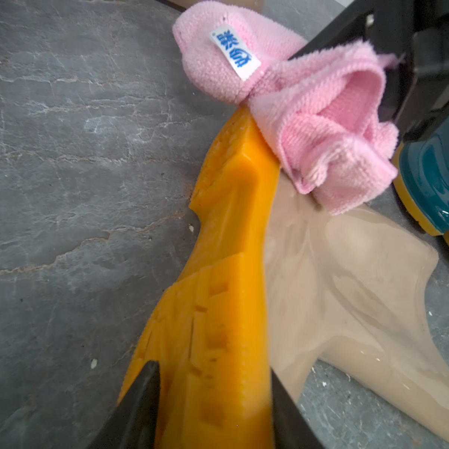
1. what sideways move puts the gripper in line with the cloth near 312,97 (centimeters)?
Right: 4.9 centimeters
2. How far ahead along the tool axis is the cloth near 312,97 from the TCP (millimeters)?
67 millimeters
